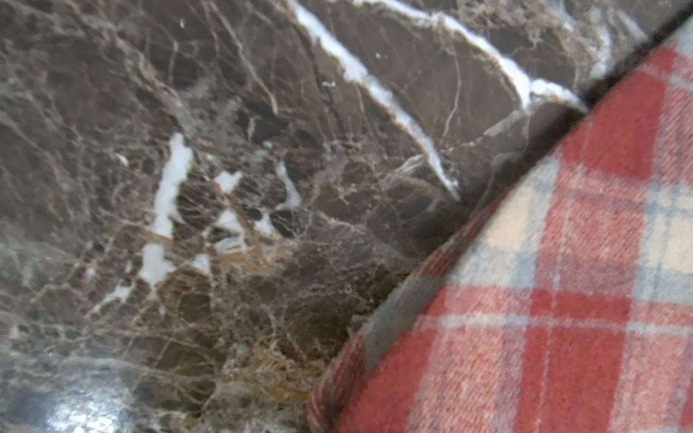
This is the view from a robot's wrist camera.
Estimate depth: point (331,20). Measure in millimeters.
117 millimeters.

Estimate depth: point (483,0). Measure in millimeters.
137 millimeters.

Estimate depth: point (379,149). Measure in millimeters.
121 millimeters.

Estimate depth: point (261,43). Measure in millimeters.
109 millimeters.

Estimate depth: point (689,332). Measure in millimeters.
166 millimeters.

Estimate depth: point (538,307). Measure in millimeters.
131 millimeters.

